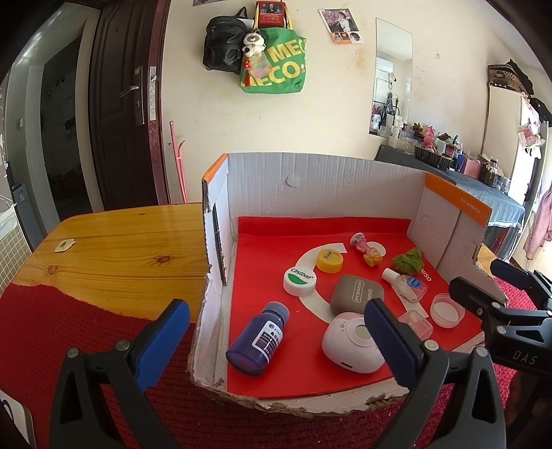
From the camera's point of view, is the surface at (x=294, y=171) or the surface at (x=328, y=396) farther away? My answer is the surface at (x=294, y=171).
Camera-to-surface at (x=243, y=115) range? 100.7 centimeters.
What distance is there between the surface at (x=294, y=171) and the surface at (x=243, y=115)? ~99.8 centimeters
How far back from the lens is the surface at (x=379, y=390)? The surface at (x=379, y=390) sits about 10.3 centimeters away.
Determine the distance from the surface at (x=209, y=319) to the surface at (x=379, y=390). Approximately 12.6 centimeters.
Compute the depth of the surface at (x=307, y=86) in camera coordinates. 93.2 centimeters or so.
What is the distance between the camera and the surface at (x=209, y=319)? Around 12.8 centimeters.
